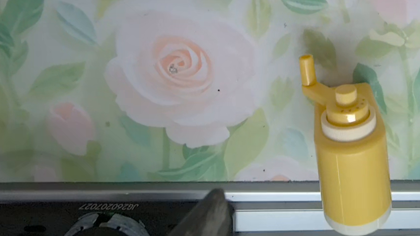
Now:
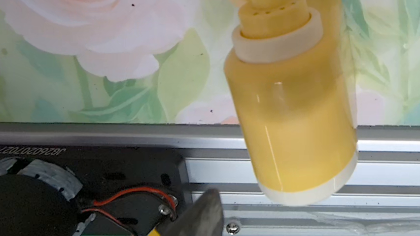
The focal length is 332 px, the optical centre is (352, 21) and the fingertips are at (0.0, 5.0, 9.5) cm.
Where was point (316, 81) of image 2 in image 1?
[374, 153]
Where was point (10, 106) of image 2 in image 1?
[99, 168]
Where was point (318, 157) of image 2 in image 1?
[373, 202]
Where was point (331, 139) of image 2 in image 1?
[378, 191]
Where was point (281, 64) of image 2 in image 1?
[355, 142]
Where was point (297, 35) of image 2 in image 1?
[365, 122]
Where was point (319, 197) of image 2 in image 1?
[366, 231]
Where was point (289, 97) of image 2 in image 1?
[357, 164]
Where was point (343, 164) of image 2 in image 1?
[384, 209]
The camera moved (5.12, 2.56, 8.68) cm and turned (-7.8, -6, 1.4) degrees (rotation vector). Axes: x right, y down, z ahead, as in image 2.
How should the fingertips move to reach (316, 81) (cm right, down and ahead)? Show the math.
Match in image 1: (374, 153)
Lens distortion: small
Without the rotation = (374, 153) rotated by (7.8, 6, -1.4) degrees = (410, 103)
Parallax in x = 410 - 316 = 94 px
Pixels from centre = 410 - 352 = 58 px
Depth = (focal length * move right - pixels from centre * move ahead) / parallax = (332 * 5.12 - 58 * 8.68) / 94 = (1699.84 - 503.44) / 94 = 1196.4 / 94 = 12.7 cm
Right of the camera: about -1.4 cm
Down from the camera: about 2.1 cm
From the fingertips = (right, down, depth) - fingertips = (-1.4, 2.1, 12.7) - (0.0, 5.0, 9.5) = (-1.4, -2.9, 3.2) cm
Would the fingertips close on that exact spot? no
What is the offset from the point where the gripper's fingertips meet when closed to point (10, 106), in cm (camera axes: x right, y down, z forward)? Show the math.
Match in image 1: (99, 168)
Lens distortion: small
Without the rotation = (99, 168) rotated by (7.8, 6, -1.4) degrees = (163, 114)
Parallax in x = 163 - 10 = 153 px
Pixels from centre = 163 - 352 = -189 px
Depth = (focal length * move right - pixels from centre * move ahead) / parallax = (332 * 5.12 - (-189) * 8.68) / 153 = (1699.84 - (-1640.52)) / 153 = 3340.36 / 153 = 21.8 cm
Right of the camera: about -22.5 cm
Down from the camera: about 5.2 cm
From the fingertips = (right, down, depth) - fingertips = (-22.5, 5.2, 21.8) - (0.0, 5.0, 9.5) = (-22.5, 0.2, 12.3) cm
Would the fingertips close on that exact spot? no
